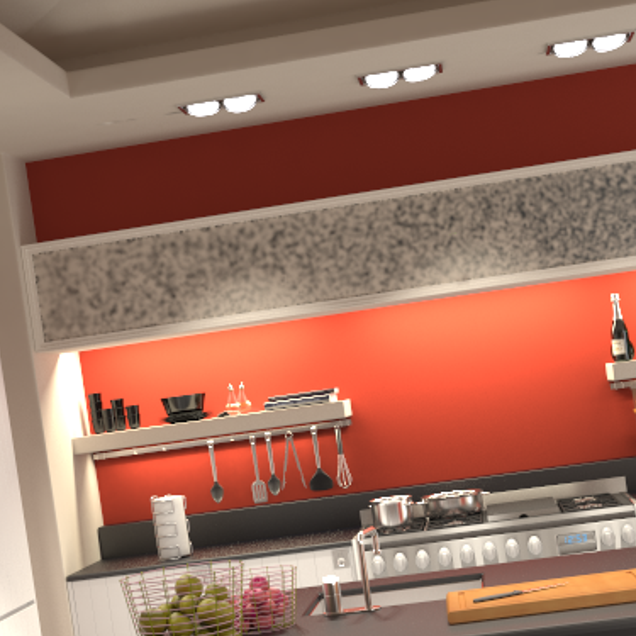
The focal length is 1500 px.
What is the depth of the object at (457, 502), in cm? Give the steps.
Endpoints: (421, 506), (485, 502)
True span ≈ 31.2 cm
Apparent span = √((485 − 421)² + (506 − 502)²) = 64 px
Depth = focal length × true span ÷ apparent span = 1500 × 31.2 ÷ 64 = 731.2 cm
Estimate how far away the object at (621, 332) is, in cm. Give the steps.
Endpoints: (617, 293), (620, 361)
True span ≈ 32.9 cm
Apparent span = √((620 − 617)² + (361 − 293)²) = 68 px
Depth = focal length × true span ÷ apparent span = 1500 × 32.9 ÷ 68 = 725.7 cm
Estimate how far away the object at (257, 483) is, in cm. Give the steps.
Endpoints: (254, 437), (254, 504)
True span ≈ 34.6 cm
Apparent span = 504 − 437 = 67 px
Depth = focal length × true span ÷ apparent span = 1500 × 34.6 ÷ 67 = 774.6 cm
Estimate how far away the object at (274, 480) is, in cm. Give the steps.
Endpoints: (271, 431), (275, 495)
True span ≈ 32.6 cm
Apparent span = √((275 − 271)² + (495 − 431)²) = 64 px
Depth = focal length × true span ÷ apparent span = 1500 × 32.6 ÷ 64 = 764.1 cm
